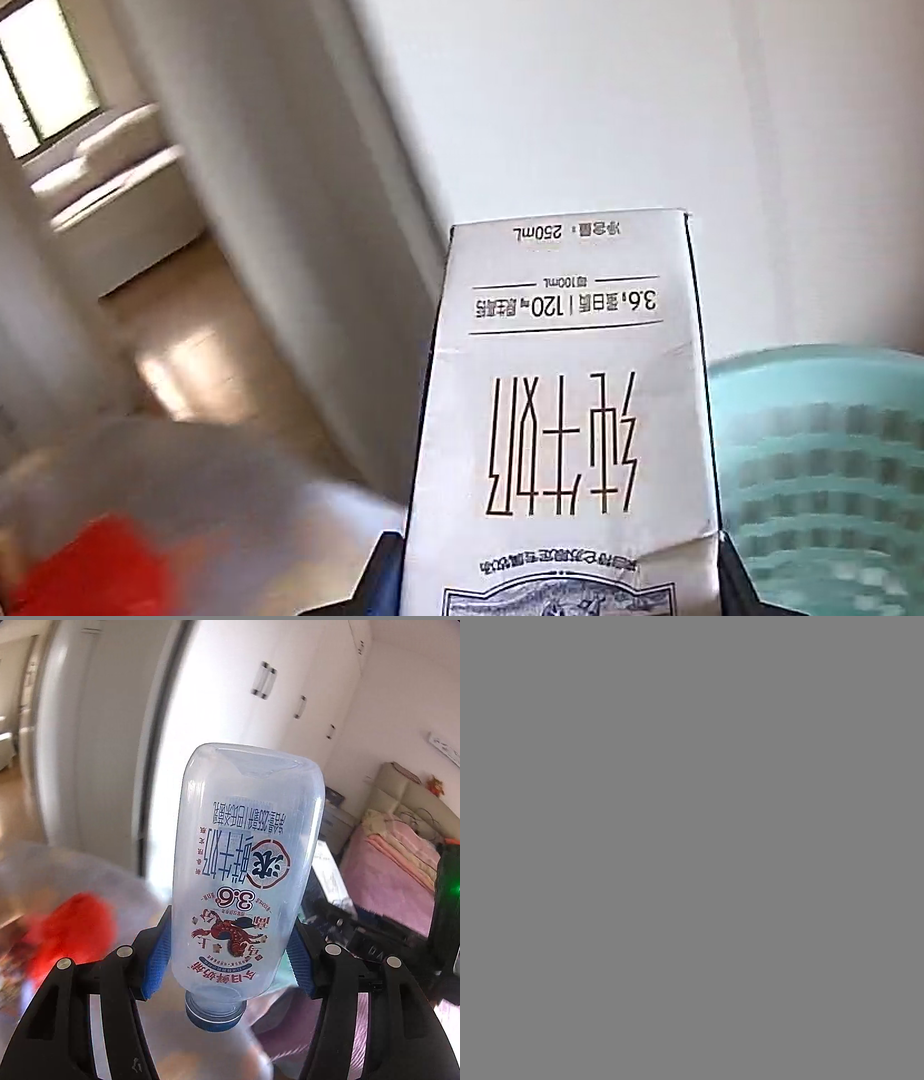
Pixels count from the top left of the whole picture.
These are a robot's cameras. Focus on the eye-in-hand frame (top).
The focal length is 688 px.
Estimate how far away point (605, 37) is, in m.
0.504
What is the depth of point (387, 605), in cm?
9.9
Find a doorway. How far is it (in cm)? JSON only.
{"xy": [39, 87], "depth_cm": 335.5}
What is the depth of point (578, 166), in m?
0.544
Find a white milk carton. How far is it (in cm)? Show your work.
Position in the image: (567, 542)
Endpoints: (406, 557), (717, 539)
Apparent size = √((717 - 406)² + (557 - 539)²) = 312 px
Actual size ≈ 4.9 cm
Depth = focal length · actual size / apparent size = 688 · 4.9 / 312 = 10.8 cm
